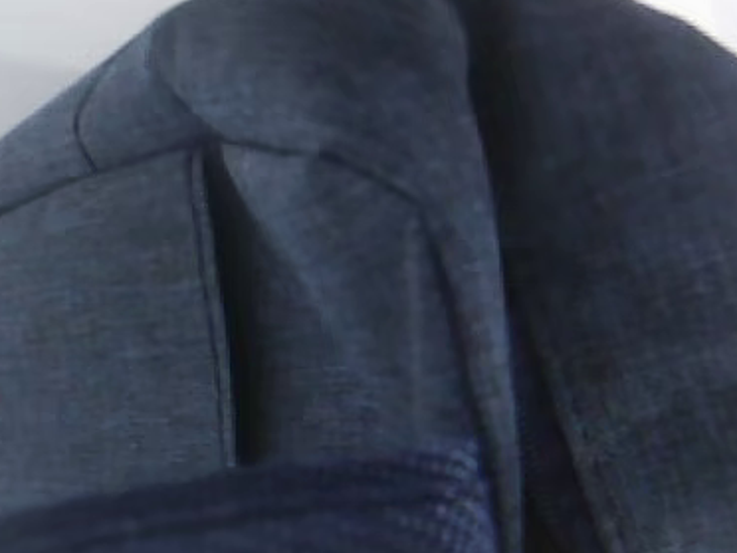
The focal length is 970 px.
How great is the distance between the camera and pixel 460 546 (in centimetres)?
8.8

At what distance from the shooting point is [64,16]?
26.3 centimetres

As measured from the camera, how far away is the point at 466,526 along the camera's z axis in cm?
8.9

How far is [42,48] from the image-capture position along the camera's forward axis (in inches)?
10.26

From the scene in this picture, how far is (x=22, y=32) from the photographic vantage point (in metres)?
0.260

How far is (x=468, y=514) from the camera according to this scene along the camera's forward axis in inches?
3.52

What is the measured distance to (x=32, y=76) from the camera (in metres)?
0.259
